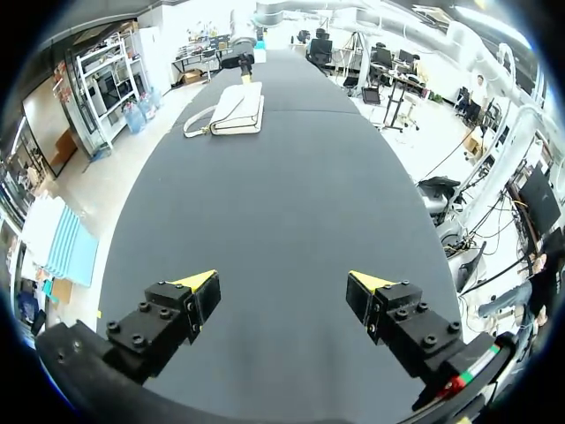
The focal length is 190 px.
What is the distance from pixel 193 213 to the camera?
318 millimetres

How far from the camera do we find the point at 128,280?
232 millimetres

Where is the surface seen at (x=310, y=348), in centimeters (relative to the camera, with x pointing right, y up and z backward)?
(3.7, -18.1, -19.4)

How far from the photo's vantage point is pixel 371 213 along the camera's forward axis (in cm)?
31.7

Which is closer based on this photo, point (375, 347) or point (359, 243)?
point (375, 347)

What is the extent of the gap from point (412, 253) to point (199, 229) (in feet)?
1.24

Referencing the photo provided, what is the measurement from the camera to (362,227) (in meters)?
0.30

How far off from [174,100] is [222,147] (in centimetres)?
373.8

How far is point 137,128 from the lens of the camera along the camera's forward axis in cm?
206.5

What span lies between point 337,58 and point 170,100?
4103mm

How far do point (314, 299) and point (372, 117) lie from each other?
7.595 feet

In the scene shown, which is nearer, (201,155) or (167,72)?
(201,155)

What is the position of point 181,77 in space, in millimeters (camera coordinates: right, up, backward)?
(-2651, 3483, -3444)

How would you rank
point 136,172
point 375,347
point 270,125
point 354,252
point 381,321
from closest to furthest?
1. point 381,321
2. point 375,347
3. point 354,252
4. point 270,125
5. point 136,172

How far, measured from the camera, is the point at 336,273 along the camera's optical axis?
0.26 m

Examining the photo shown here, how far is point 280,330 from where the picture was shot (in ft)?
0.69

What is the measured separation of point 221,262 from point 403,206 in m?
0.36

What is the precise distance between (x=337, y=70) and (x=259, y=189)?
5158 millimetres

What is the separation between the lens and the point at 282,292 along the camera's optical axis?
241 millimetres

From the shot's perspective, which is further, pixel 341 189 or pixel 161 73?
pixel 161 73

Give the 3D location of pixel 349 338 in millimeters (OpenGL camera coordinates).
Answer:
(91, -175, -198)

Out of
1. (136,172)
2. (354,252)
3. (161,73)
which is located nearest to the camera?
(354,252)

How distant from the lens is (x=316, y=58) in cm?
309.0
